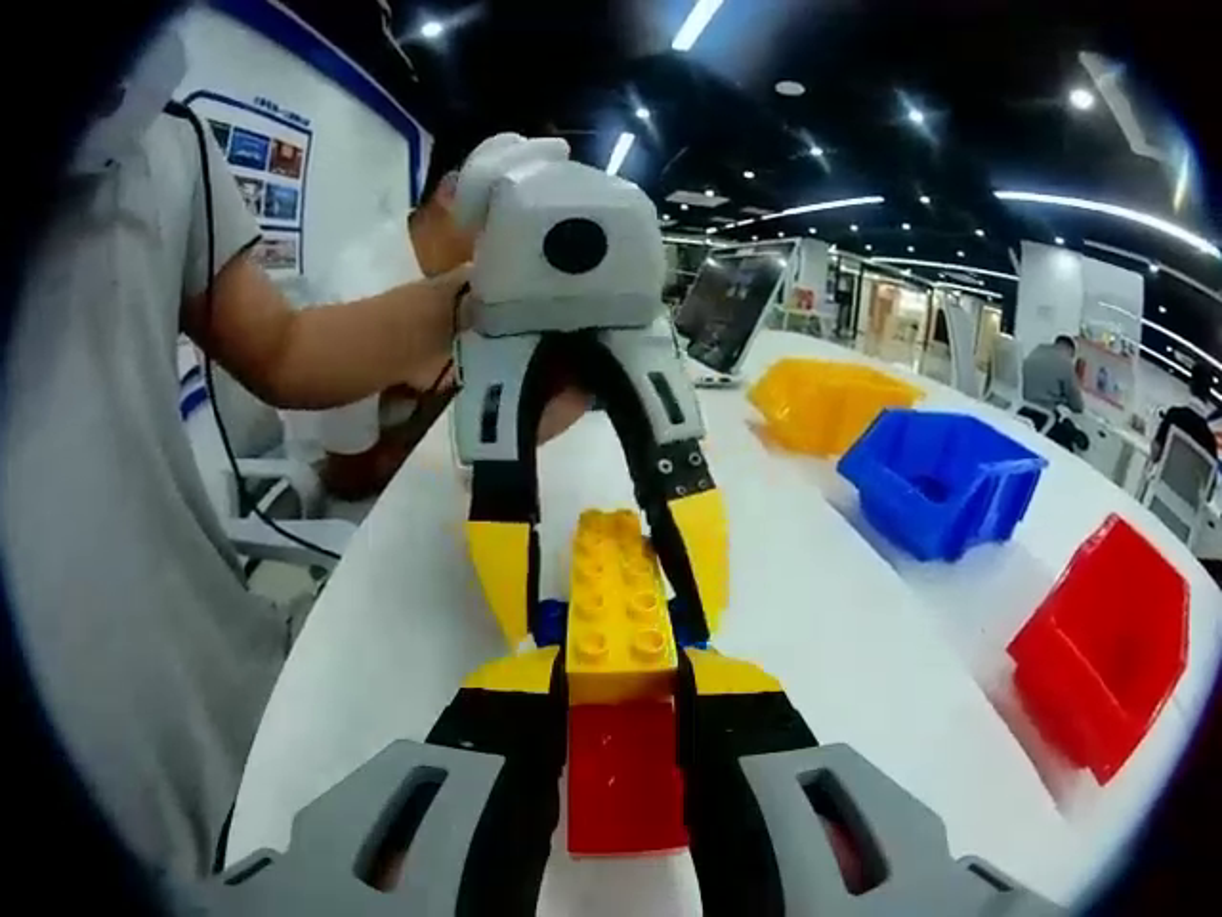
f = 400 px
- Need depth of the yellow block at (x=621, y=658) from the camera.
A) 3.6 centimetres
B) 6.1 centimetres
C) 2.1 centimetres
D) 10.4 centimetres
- D
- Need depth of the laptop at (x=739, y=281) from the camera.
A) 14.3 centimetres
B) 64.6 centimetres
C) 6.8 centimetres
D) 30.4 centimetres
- B
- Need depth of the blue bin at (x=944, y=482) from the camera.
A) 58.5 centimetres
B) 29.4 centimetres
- B
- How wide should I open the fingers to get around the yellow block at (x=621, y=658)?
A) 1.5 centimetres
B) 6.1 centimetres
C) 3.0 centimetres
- C
